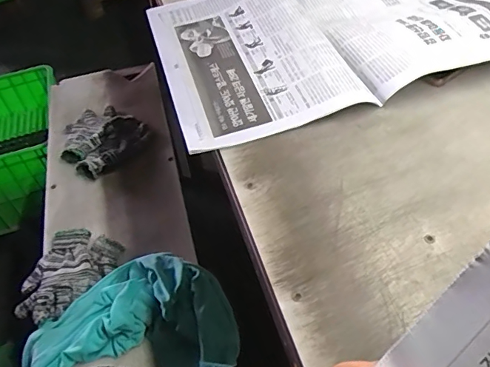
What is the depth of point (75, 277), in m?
0.85
